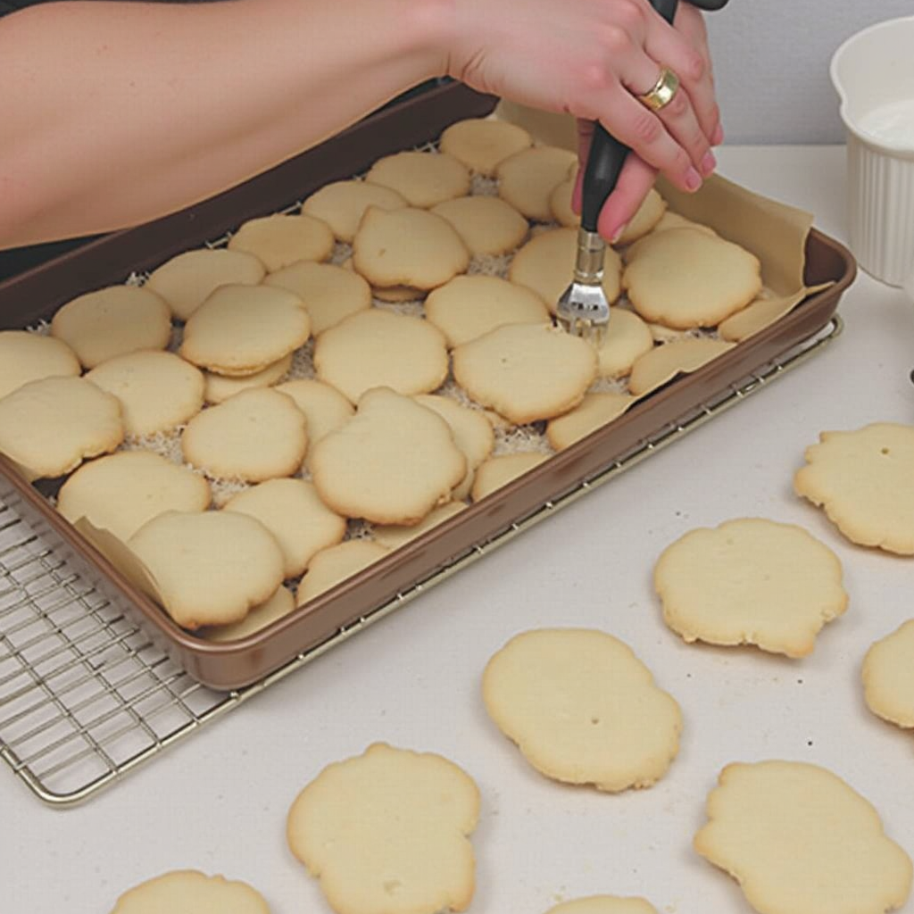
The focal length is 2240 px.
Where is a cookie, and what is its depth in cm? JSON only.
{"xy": [581, 708], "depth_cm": 75.7}
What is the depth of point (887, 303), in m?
0.960
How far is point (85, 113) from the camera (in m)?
0.779
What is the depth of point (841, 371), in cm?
91.9
